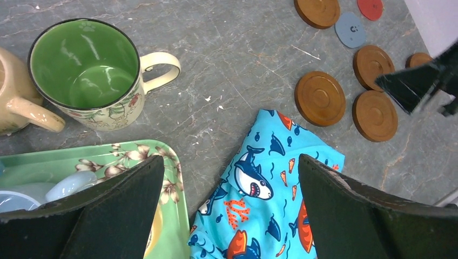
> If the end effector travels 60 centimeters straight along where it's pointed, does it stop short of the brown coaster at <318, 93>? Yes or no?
No
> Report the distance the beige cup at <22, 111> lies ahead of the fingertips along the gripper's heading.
8.7 centimeters
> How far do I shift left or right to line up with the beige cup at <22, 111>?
Left by 21.4 centimeters
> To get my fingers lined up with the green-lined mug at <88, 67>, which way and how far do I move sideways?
Left by 18.8 centimeters
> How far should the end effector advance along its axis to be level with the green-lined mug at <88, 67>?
18.0 centimeters
